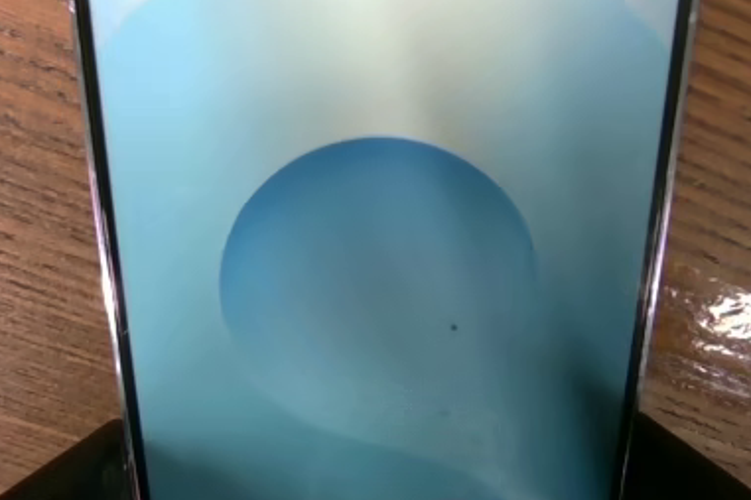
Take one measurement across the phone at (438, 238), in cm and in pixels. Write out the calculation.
Real size ≈ 6.5 cm
Edge pixels: (99, 238), (663, 238)
Apparent size = 663 - 99 = 564 px
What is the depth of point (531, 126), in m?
0.069
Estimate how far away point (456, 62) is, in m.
0.066
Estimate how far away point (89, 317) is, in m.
0.093
